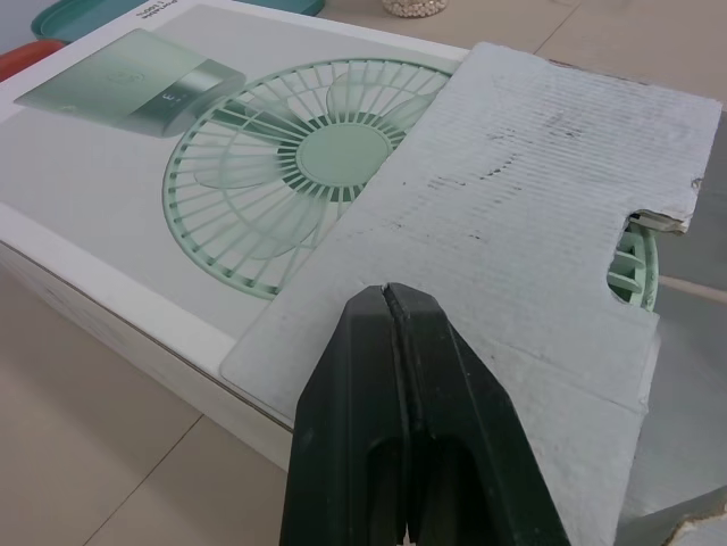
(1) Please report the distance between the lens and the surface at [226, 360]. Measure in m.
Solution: 0.100
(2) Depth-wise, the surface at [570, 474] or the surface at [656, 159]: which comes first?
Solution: surface at [570, 474]
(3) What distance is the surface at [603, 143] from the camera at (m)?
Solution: 0.131
